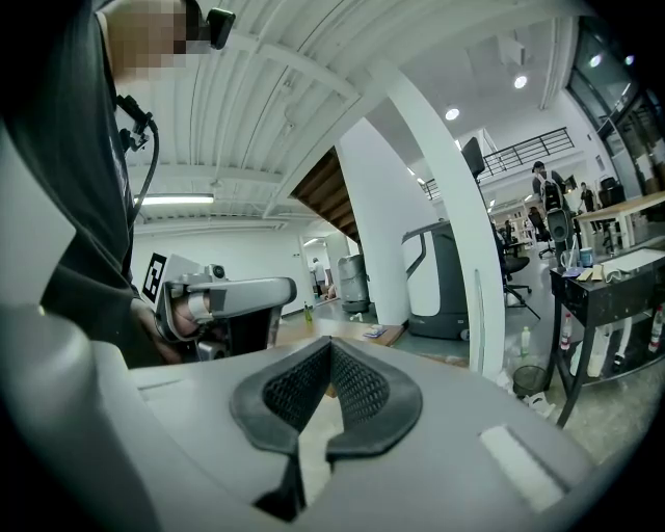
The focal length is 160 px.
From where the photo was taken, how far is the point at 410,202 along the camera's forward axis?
263.2 centimetres

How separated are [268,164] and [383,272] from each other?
2.219 meters

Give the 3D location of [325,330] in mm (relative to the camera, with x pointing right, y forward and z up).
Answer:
(-55, 1091, -528)

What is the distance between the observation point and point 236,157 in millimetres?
1716

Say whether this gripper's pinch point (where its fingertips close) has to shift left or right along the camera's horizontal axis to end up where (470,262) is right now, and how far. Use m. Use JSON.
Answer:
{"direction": "right", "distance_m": 0.761}

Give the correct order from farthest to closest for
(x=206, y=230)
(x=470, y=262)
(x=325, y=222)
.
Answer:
(x=325, y=222), (x=206, y=230), (x=470, y=262)

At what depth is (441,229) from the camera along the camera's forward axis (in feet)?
3.807

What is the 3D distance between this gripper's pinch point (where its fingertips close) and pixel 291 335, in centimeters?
120.3

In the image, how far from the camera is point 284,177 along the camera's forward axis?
2.194 meters

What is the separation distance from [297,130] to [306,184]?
101.2 centimetres

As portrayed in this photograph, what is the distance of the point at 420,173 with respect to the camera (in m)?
5.509

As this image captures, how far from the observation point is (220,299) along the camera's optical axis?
0.406 feet

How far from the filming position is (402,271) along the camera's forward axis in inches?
71.73

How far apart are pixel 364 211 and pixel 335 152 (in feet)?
3.537

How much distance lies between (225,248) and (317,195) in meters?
2.293

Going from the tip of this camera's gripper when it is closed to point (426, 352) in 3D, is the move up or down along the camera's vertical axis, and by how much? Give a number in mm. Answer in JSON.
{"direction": "down", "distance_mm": 747}

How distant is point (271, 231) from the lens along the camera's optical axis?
381.7cm

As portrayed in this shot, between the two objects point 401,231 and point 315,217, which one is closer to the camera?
point 401,231

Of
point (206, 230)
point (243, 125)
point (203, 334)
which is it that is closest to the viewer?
point (203, 334)

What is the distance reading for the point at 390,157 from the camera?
2.575m

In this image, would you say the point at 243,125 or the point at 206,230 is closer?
the point at 243,125

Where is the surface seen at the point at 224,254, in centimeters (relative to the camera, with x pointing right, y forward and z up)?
(-236.6, 303.6, 11.0)

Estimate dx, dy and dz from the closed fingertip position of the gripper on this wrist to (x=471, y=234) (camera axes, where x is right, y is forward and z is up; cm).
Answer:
(75.4, 57.8, 18.7)

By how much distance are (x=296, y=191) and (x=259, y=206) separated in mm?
954

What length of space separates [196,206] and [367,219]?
3204mm

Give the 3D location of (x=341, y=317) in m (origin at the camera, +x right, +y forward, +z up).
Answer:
(0.154, 2.873, -1.110)

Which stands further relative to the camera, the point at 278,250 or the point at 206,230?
the point at 278,250
